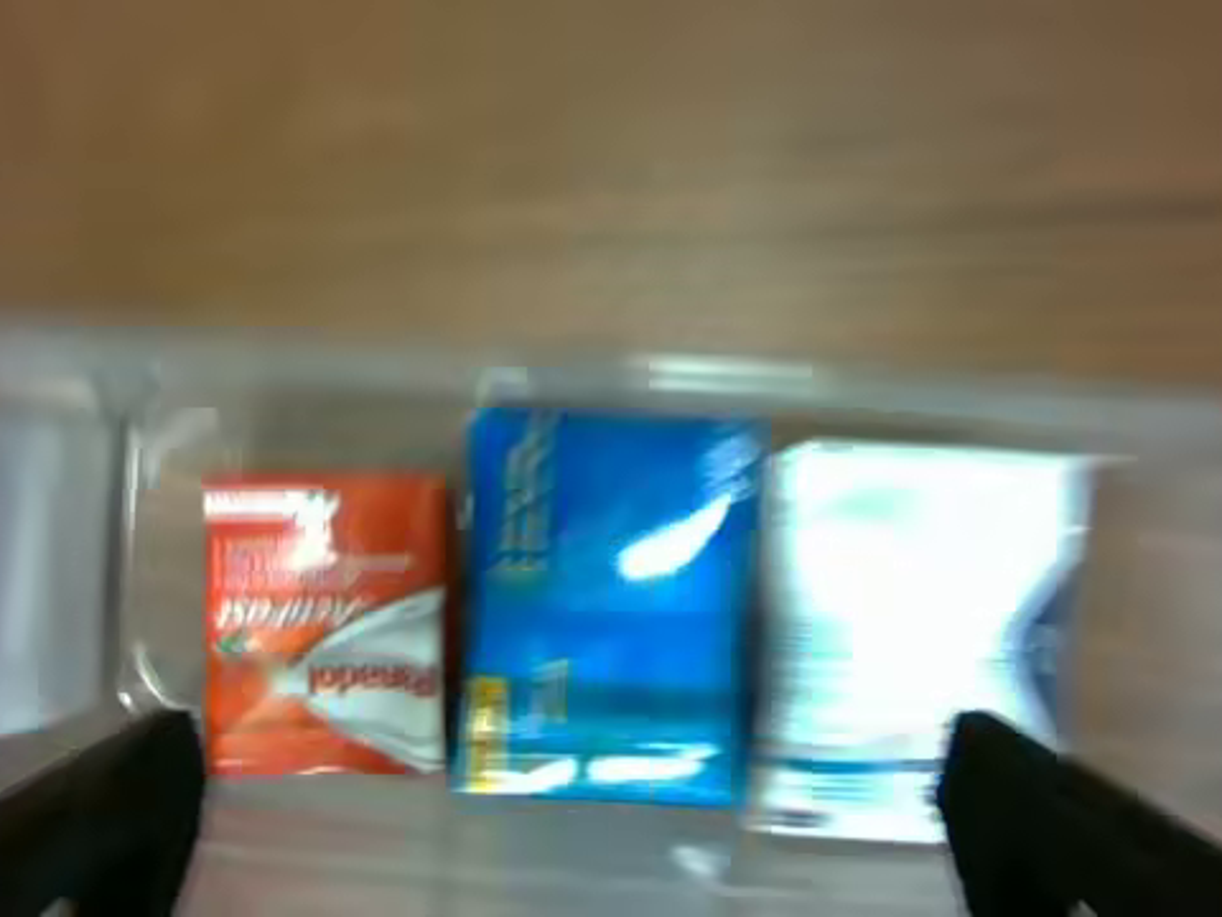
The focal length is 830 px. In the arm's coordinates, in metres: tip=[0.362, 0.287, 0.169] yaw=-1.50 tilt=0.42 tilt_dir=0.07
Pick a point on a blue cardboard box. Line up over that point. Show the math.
Blue cardboard box: pixel (607, 612)
Going straight down, the gripper lands at: (561, 576)
Error right in the image ≈ 0.012 m
Error up in the image ≈ -0.010 m
Image right, in the arm's axes = (cos(yaw), sin(yaw)) = (cos(-1.50), sin(-1.50)) = (0.071, -0.997)
Image up, in the arm's axes = (-sin(yaw), cos(yaw)) = (0.997, 0.071)
Move = error right · image right + error up · image up = 0.012 · (0.071, -0.997) + (-0.010) · (0.997, 0.071) = (-0.009, -0.013) m
Goal = tip + move = (0.362, 0.287) + (-0.009, -0.013) = (0.353, 0.274) m
Distance to move = √((-0.009)² + (-0.013)²) = 0.016 m
Lined up already (within 0.02 m)? 0.016 < 0.02, so yes
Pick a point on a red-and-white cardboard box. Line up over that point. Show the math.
Red-and-white cardboard box: pixel (327, 625)
Going straight down, the gripper lands at: (561, 576)
Error right in the image ≈ -0.066 m
Error up in the image ≈ -0.014 m
Image right, in the arm's axes = (cos(yaw), sin(yaw)) = (cos(-1.50), sin(-1.50)) = (0.071, -0.997)
Image up, in the arm's axes = (-sin(yaw), cos(yaw)) = (0.997, 0.071)
Move = error right · image right + error up · image up = -0.066 · (0.071, -0.997) + (-0.014) · (0.997, 0.071) = (-0.019, 0.065) m
Goal = tip + move = (0.362, 0.287) + (-0.019, 0.065) = (0.343, 0.352) m
Distance to move = √((-0.019)² + 0.065²) = 0.068 m
Lined up already (within 0.02 m)? 0.068 ≥ 0.02, so no
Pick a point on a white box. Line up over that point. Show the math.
White box: pixel (912, 625)
Going straight down, the gripper lands at: (561, 576)
Error right in the image ≈ 0.094 m
Error up in the image ≈ -0.011 m
Image right, in the arm's axes = (cos(yaw), sin(yaw)) = (cos(-1.50), sin(-1.50)) = (0.071, -0.997)
Image up, in the arm's axes = (-sin(yaw), cos(yaw)) = (0.997, 0.071)
Move = error right · image right + error up · image up = 0.094 · (0.071, -0.997) + (-0.011) · (0.997, 0.071) = (-0.004, -0.094) m
Goal = tip + move = (0.362, 0.287) + (-0.004, -0.094) = (0.358, 0.193) m
Distance to move = √((-0.004)² + (-0.094)²) = 0.094 m
Lined up already (within 0.02 m)? 0.094 ≥ 0.02, so no
